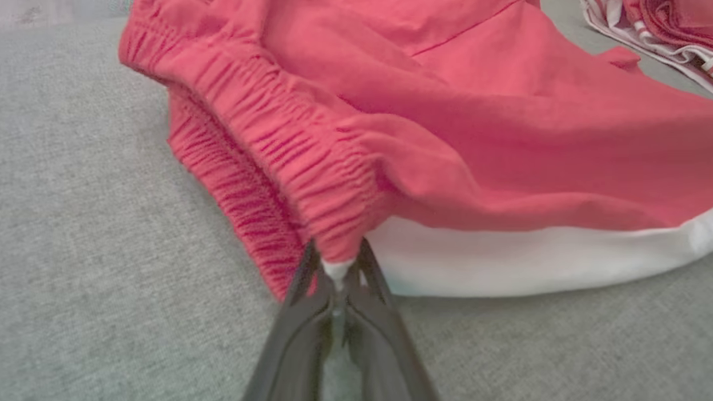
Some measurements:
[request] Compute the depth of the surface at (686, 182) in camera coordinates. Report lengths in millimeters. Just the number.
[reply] 174
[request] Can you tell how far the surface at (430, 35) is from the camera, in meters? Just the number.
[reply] 0.205
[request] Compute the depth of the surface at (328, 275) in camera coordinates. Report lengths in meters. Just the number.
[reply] 0.087
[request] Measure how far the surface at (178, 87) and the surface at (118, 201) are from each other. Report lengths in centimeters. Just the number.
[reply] 4.5
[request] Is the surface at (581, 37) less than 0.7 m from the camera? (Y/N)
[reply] Y
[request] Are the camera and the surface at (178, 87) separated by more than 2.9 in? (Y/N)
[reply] Y
